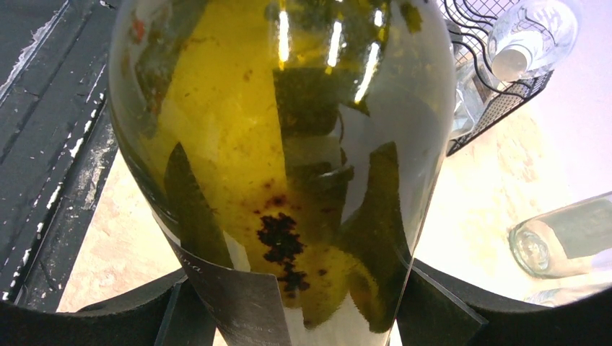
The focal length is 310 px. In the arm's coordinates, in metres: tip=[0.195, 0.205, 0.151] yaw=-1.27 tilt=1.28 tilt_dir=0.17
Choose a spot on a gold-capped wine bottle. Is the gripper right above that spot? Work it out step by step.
Gold-capped wine bottle: at (283, 96)
Where the gripper would land: (235, 298)
Error right in the picture ≈ -0.047 m (as if seen from straight overhead; perspective puts the point's pixel right of the landing spot)
Error up in the picture ≈ -0.007 m (as if seen from straight overhead; perspective puts the point's pixel above the landing spot)
Picture right, in the arm's axes = (cos(yaw), sin(yaw)) = (cos(-1.27), sin(-1.27)) = (0.296, -0.955)
Picture up, in the arm's axes = (-sin(yaw), cos(yaw)) = (0.955, 0.296)
Move = error right × picture right + error up × picture up = -0.047 × (0.296, -0.955) + (-0.007) × (0.955, 0.296) = (-0.021, 0.043) m
Goal = tip + move = (0.195, 0.205) + (-0.021, 0.043) = (0.174, 0.248) m
Distance to move = √((-0.021)² + 0.043²) = 0.048 m
Lined up (within 0.02 m)? 0.048 ≥ 0.02, so no
